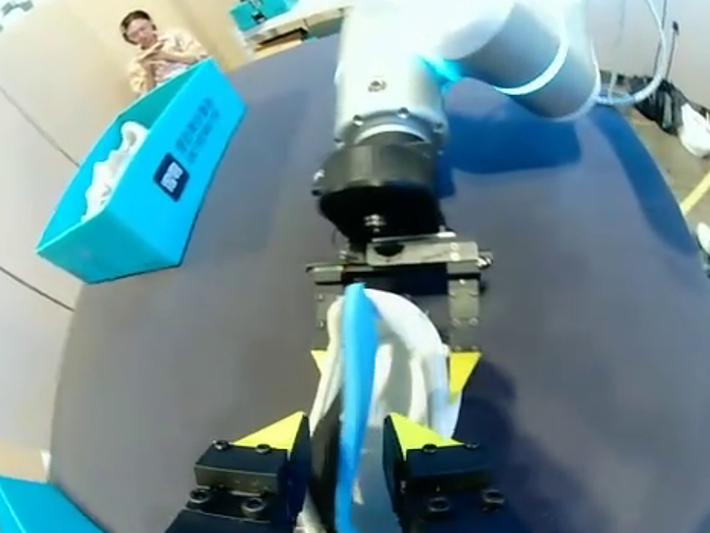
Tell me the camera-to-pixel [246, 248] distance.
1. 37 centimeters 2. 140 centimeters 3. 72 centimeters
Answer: 1.
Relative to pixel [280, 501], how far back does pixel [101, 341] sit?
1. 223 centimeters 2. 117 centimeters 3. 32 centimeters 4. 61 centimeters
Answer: 3.
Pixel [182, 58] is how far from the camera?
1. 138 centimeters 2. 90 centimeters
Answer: 1.
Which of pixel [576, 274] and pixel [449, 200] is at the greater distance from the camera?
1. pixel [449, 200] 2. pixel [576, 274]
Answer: 1.
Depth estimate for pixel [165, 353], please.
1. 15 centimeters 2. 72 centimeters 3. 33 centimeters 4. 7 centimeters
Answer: 3.
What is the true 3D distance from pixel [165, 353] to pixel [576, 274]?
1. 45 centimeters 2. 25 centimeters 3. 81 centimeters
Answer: 1.
